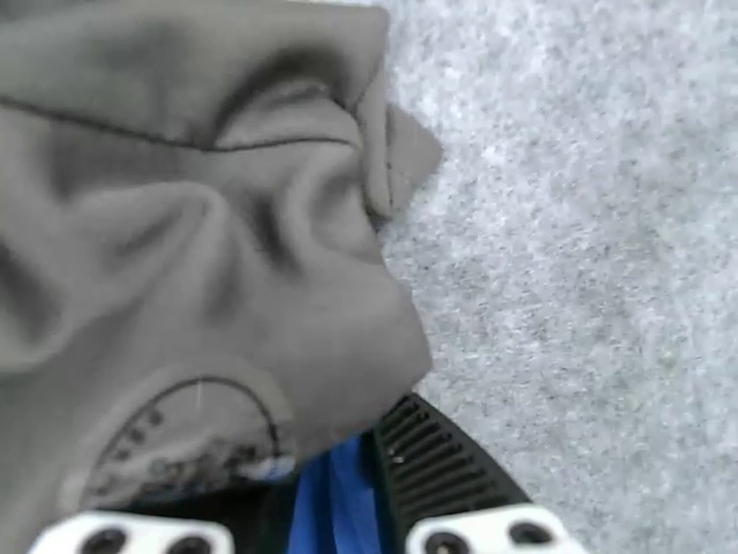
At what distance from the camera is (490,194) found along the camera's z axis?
0.12 metres

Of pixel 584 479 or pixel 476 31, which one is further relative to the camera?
pixel 584 479

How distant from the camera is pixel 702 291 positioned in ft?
0.42

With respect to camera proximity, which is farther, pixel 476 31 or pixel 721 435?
pixel 721 435

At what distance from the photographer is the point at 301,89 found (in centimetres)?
10.2

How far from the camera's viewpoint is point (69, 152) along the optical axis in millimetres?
100

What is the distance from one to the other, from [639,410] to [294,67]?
118 millimetres

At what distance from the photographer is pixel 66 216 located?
0.10 meters

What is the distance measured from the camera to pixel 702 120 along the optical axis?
0.12 m

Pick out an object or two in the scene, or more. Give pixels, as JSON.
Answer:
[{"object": "blue shirt", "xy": [330, 502]}, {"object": "crumpled dark grey shirt", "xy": [173, 231]}]

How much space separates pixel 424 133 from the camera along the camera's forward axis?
110 mm

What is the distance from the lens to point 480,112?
0.11m

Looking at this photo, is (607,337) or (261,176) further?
(607,337)

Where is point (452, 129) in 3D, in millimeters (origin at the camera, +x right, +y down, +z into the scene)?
(20, -30, 111)

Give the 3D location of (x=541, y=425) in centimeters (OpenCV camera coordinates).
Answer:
(4.7, 3.9, 13.4)

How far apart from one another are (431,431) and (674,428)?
80mm

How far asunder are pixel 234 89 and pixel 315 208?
0.087ft
